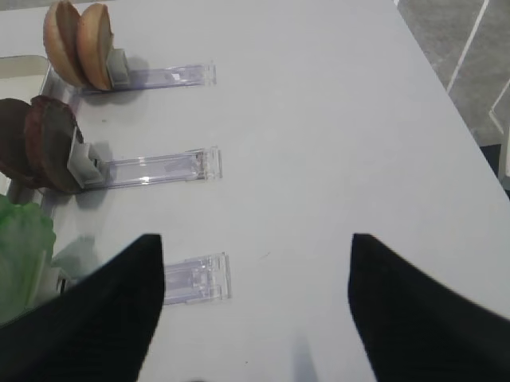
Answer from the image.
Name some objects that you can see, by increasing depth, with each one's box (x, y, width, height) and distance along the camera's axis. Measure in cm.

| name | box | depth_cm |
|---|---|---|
| green toy lettuce | [0, 195, 56, 129] | 29.1 |
| clear plastic rail | [164, 253, 67, 52] | 33.8 |
| toy burger bun | [43, 0, 45, 88] | 41.1 |
| clear plastic rail | [84, 146, 138, 44] | 41.4 |
| toy burger bun | [76, 3, 37, 87] | 41.8 |
| clear plastic rail | [80, 62, 136, 34] | 48.1 |
| white tray | [0, 55, 49, 140] | 50.5 |

